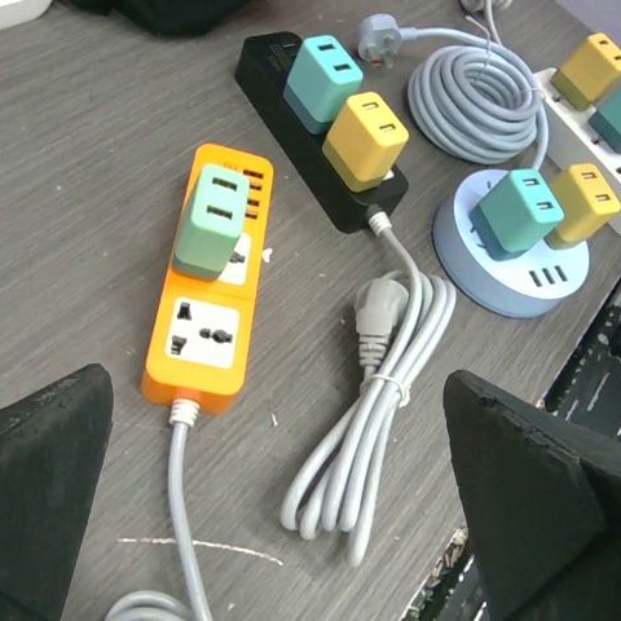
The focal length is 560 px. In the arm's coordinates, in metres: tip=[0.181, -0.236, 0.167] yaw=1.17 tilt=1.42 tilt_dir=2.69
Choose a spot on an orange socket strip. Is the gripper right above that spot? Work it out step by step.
Orange socket strip: pixel (196, 362)
Going straight down, the gripper lands at: (197, 503)
Gap right in the image ≈ -0.010 m
Gap up in the image ≈ 0.059 m
Image right, in the arm's axes = (cos(yaw), sin(yaw)) = (cos(1.17), sin(1.17)) = (0.390, 0.921)
Image up, in the arm's axes = (-sin(yaw), cos(yaw)) = (-0.921, 0.390)
Move = gap right × image right + gap up × image up = -0.010 × (0.390, 0.921) + 0.059 × (-0.921, 0.390) = (-0.058, 0.014) m
New position = tip + move = (0.181, -0.236) + (-0.058, 0.014) = (0.123, -0.222) m
Length of the move = √((-0.058)² + 0.014²) = 0.060 m
Lined up (within 0.02 m)? 0.060 ≥ 0.02, so no
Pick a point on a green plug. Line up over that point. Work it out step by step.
Green plug: pixel (211, 225)
Going straight down, the gripper lands at: (197, 503)
Gap right in the image ≈ -0.012 m (measured in the arm's xy plane; from this camera angle, the point appears right of the landing spot)
Gap up in the image ≈ 0.106 m
Image right, in the arm's axes = (cos(yaw), sin(yaw)) = (cos(1.17), sin(1.17)) = (0.390, 0.921)
Image up, in the arm's axes = (-sin(yaw), cos(yaw)) = (-0.921, 0.390)
Move = gap right × image right + gap up × image up = -0.012 × (0.390, 0.921) + 0.106 × (-0.921, 0.390) = (-0.102, 0.030) m
New position = tip + move = (0.181, -0.236) + (-0.102, 0.030) = (0.079, -0.206) m
Length of the move = √((-0.102)² + 0.030²) = 0.106 m
Lined up before the move (within 0.02 m)? 0.106 ≥ 0.02, so no
